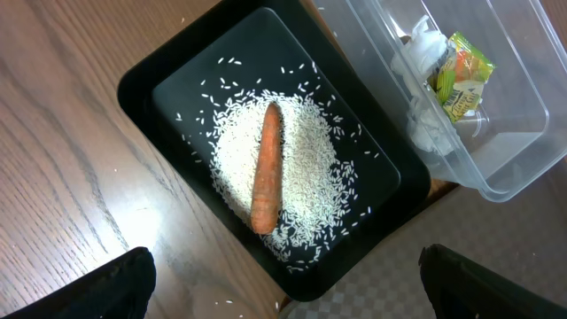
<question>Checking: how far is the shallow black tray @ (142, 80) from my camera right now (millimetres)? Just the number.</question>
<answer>263</answer>
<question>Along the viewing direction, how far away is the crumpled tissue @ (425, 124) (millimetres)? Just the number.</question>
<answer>263</answer>
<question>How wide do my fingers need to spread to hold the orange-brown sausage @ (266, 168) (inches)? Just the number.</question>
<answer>1.0</answer>
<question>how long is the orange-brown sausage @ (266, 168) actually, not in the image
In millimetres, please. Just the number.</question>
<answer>131</answer>
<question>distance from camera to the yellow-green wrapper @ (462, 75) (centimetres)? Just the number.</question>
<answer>28.3</answer>
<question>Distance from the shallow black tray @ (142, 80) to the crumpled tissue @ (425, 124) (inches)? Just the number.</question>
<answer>10.4</answer>
